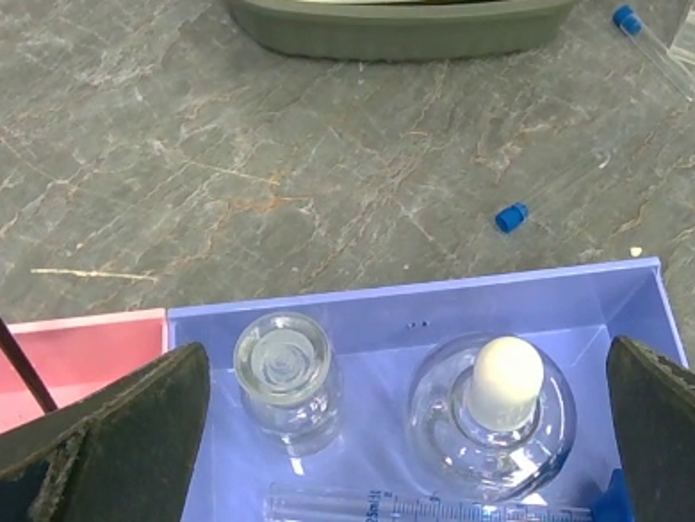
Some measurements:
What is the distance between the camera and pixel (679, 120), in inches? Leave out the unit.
17.3
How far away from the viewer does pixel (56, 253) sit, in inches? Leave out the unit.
16.0
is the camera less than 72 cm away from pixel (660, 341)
Yes
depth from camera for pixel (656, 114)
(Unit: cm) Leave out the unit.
44.2
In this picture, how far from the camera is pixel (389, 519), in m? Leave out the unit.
0.319
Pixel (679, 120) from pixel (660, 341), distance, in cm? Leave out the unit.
19.5
